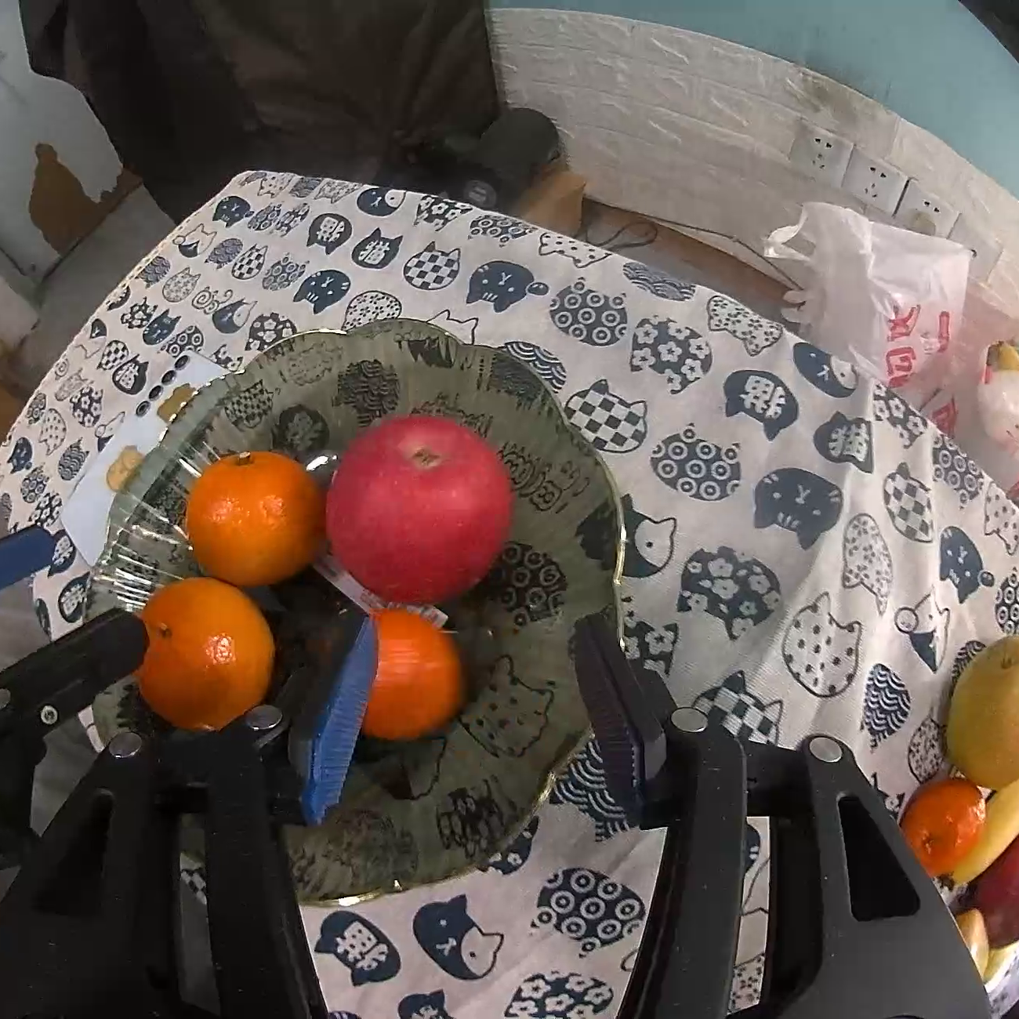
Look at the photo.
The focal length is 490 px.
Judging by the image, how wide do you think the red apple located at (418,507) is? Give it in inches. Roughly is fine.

roughly 3 in

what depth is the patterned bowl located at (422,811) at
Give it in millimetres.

roughly 169 mm

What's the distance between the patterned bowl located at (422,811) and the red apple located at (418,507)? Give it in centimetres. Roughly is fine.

roughly 12 cm

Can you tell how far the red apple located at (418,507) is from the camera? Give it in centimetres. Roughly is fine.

roughly 17 cm

